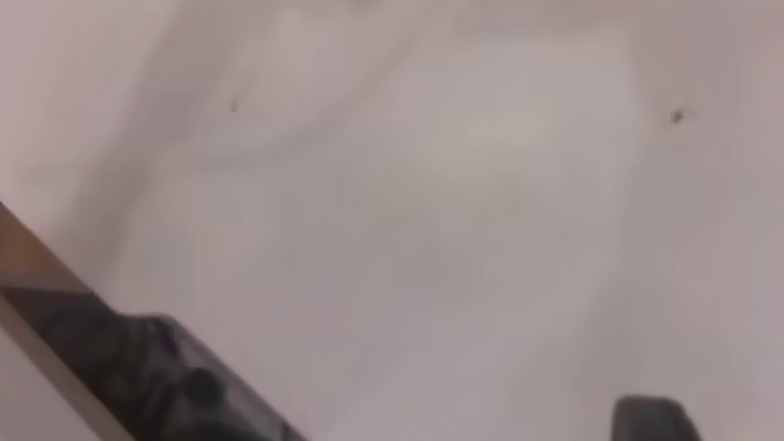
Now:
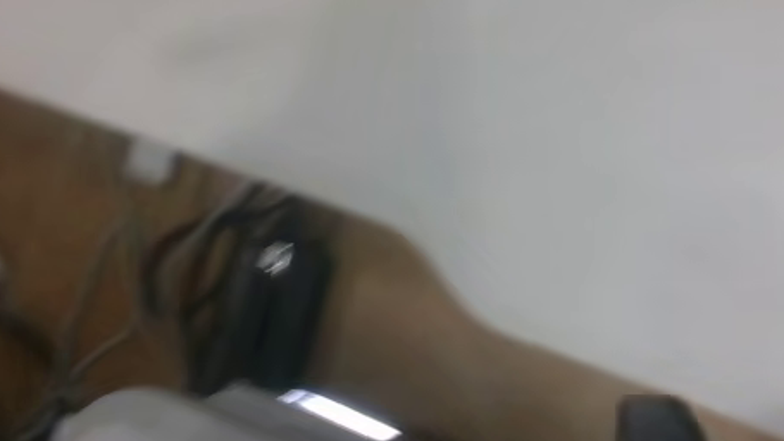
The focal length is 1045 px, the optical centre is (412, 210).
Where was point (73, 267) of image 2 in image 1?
hidden
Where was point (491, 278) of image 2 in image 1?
out of view
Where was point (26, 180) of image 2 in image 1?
hidden
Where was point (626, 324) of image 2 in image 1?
out of view
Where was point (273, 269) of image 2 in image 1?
hidden
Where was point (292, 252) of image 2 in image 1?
hidden
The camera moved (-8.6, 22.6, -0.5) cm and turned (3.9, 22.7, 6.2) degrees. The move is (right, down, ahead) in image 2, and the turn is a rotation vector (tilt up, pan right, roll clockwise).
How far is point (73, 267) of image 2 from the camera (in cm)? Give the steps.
Same point in image 1: hidden, so can't triangulate
Depth by eye ≈ 155.3 cm
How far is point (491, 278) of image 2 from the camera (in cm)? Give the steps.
Same point in image 1: out of view, so can't triangulate
Depth by eye ≈ 42.6 cm
